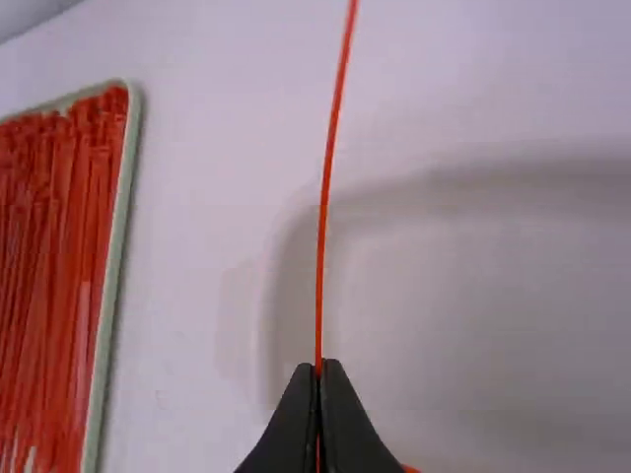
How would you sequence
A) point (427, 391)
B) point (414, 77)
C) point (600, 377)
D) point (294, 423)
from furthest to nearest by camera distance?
point (414, 77) → point (427, 391) → point (600, 377) → point (294, 423)

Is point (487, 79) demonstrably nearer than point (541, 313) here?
No

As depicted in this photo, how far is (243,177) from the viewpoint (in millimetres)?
261

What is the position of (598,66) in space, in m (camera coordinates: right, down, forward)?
(0.129, -0.080, 0.175)

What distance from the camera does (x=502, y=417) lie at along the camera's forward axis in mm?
167

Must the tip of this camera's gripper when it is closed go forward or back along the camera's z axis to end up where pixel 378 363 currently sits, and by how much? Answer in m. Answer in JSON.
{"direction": "forward", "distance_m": 0.102}

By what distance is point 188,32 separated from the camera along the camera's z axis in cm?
31.6

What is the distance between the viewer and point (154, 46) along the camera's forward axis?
334mm

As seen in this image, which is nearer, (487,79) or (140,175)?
(487,79)

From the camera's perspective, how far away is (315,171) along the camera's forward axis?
23.5 centimetres

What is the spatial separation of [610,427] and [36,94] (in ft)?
1.793

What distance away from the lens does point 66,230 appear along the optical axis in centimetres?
33.0

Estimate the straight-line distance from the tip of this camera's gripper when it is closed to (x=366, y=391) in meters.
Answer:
0.113

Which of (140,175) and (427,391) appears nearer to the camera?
(427,391)

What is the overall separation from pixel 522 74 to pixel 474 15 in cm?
4.6

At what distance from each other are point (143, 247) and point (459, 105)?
0.786 ft

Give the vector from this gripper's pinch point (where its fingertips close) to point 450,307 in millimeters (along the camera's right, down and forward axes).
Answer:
(63, -3, 91)

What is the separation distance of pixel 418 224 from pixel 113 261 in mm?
228

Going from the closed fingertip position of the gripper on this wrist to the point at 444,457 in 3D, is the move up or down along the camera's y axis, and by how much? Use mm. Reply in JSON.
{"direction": "down", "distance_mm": 64}

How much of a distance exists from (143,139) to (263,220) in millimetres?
146

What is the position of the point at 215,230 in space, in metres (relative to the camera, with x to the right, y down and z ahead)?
(-0.069, -0.008, 0.264)

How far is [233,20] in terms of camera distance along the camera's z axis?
294 millimetres

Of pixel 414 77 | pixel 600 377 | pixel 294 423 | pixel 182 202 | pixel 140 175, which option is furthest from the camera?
pixel 140 175

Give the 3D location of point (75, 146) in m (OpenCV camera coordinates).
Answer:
(-0.217, -0.085, 0.344)

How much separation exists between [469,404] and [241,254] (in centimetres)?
15.5

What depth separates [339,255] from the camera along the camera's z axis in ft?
0.713

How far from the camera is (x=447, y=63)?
0.208m
